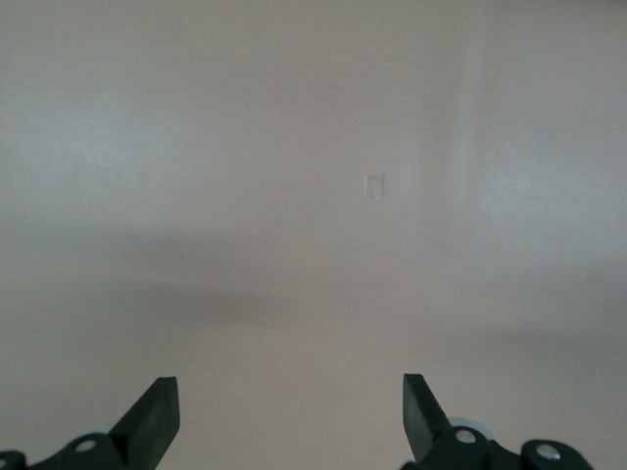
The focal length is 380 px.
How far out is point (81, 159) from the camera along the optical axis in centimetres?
46.7

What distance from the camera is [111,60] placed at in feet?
1.494

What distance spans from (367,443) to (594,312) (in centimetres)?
32.7

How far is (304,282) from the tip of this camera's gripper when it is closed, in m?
0.308

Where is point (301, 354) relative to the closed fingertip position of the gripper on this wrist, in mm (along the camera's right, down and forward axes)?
(-9, 84, 315)

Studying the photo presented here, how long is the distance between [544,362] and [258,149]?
0.444 meters

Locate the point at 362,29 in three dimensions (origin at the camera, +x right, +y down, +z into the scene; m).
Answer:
(0.055, -0.248, 0.445)

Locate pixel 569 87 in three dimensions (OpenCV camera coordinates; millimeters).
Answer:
(300, -180, 445)

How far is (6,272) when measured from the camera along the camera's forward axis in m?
0.480

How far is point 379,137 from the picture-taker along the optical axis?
456mm

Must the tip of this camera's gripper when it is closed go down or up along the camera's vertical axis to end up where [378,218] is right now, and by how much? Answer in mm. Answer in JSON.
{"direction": "up", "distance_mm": 87}

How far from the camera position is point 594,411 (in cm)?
47.5

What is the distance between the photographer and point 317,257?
0.469m

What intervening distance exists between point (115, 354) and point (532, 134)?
23.11 inches

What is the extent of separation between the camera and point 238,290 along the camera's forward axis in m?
0.475

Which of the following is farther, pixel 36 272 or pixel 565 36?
pixel 36 272

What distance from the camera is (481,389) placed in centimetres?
47.6

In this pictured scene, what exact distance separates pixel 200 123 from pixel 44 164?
0.667 feet

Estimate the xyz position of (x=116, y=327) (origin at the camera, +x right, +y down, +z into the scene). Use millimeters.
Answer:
(-257, 113, 483)

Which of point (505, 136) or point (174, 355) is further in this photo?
point (174, 355)

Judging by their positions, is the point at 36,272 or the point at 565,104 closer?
the point at 565,104

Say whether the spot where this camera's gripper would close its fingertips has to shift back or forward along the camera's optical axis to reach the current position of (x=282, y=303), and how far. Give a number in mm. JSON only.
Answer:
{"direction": "forward", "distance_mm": 310}

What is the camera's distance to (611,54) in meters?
0.441

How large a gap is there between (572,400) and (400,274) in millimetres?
272

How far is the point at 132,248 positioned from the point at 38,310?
15.0cm
